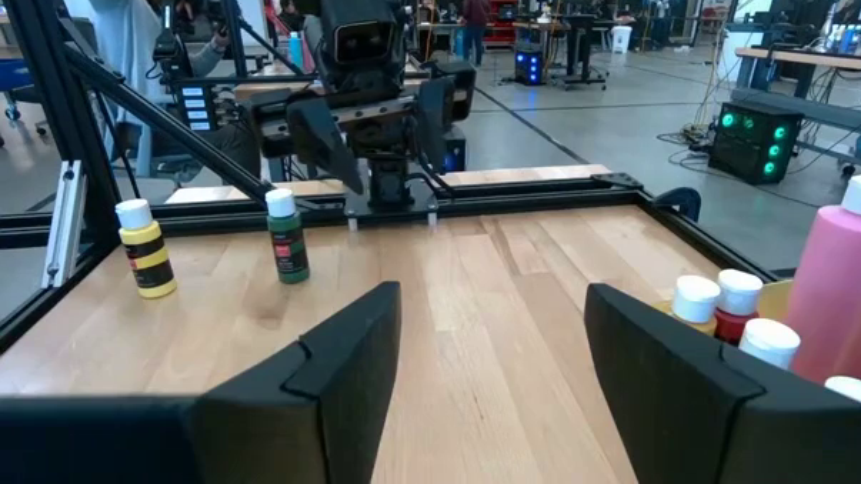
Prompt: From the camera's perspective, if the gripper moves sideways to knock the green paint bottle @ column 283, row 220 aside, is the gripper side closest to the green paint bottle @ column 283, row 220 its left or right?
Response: left

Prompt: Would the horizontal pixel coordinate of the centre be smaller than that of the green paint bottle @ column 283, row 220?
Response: no

